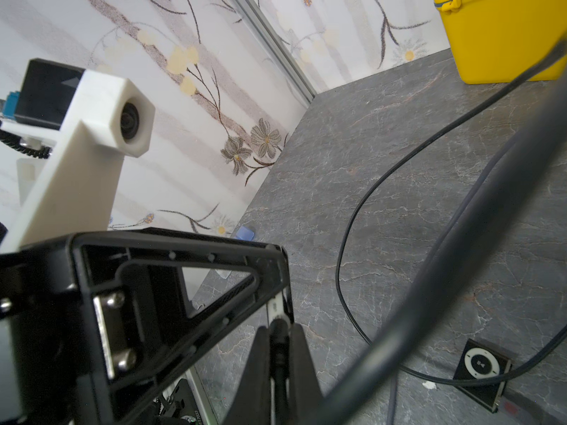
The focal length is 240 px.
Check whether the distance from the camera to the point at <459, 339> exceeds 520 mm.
No
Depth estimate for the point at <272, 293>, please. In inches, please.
4.3 in
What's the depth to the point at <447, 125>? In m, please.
0.361 m
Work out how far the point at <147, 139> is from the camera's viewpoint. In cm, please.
13.2 cm
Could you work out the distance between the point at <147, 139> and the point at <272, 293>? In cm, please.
10.5 cm
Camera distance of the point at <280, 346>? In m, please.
0.086 m
